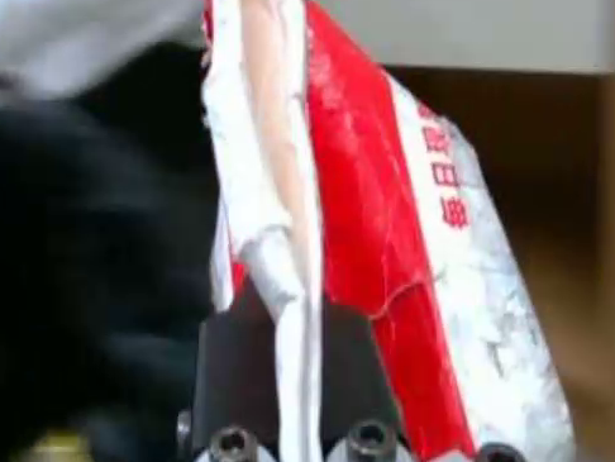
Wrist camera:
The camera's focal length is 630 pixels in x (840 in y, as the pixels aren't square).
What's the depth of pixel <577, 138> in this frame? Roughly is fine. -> It's roughly 824 mm from the lens.
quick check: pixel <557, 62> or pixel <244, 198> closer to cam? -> It looks like pixel <244, 198> is nearer.
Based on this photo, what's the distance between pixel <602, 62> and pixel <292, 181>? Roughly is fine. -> Just about 418 mm.
